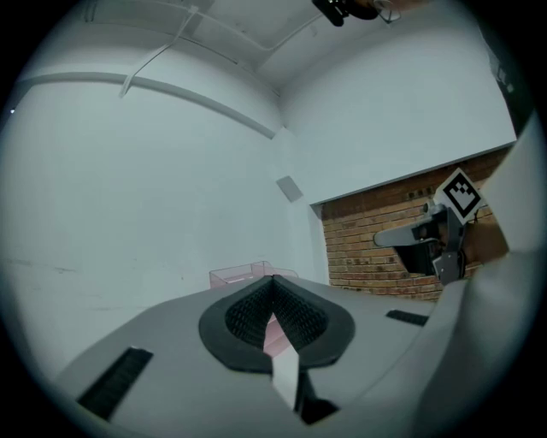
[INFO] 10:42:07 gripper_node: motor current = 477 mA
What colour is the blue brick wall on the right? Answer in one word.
Brown
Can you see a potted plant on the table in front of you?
No, there isn't one.
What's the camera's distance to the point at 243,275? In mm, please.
615 millimetres
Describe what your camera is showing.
A wide fisheye view shows a dark two-sided gripper above a grey surface, with a pale pink basket-like object beyond it. Tall white walls rise behind, with a section of brickwork on the right. In front of the bricks is a mechanical device with a square black-and-white marker attached.
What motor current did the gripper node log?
The gripper node logged a motor current of 477 mA.
